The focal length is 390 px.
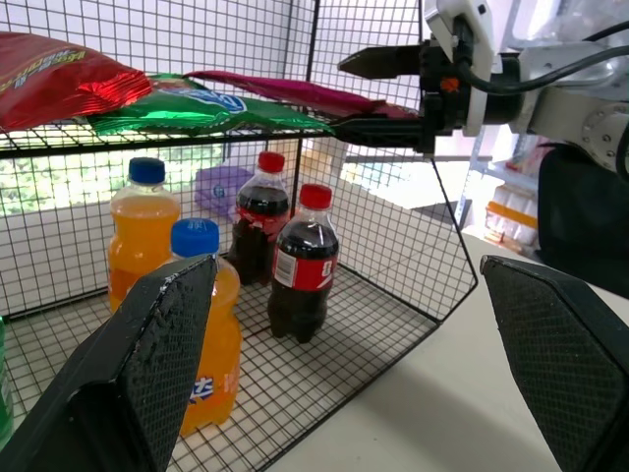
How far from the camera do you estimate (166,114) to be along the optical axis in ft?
0.607

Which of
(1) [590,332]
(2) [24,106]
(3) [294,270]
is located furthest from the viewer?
(3) [294,270]

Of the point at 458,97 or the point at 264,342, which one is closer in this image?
the point at 458,97

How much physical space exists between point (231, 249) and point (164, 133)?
0.845 ft

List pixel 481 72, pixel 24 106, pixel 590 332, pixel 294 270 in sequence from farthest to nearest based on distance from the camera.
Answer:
pixel 294 270 > pixel 481 72 > pixel 24 106 > pixel 590 332

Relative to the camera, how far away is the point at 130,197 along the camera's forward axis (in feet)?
1.024

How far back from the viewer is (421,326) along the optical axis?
1.405ft

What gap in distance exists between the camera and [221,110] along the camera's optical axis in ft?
0.691

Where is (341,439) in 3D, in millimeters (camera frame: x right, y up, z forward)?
(20, -152, 290)

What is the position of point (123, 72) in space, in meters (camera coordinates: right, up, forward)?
(-0.090, 0.078, 0.180)

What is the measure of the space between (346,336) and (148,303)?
34.9cm

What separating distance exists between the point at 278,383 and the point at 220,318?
0.115 m

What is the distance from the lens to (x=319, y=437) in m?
0.289

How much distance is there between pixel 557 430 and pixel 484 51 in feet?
0.784

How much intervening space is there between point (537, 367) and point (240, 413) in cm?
27.0

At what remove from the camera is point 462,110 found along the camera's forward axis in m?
0.281

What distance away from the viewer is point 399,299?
47.3 centimetres

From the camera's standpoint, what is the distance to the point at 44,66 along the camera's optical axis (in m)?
0.163

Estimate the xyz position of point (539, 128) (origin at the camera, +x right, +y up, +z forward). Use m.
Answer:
(0.170, 0.083, 0.290)

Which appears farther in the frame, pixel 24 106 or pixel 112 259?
pixel 112 259

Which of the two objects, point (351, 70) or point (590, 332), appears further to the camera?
point (351, 70)

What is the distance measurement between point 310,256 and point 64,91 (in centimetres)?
22.6

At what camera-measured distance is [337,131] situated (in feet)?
0.975
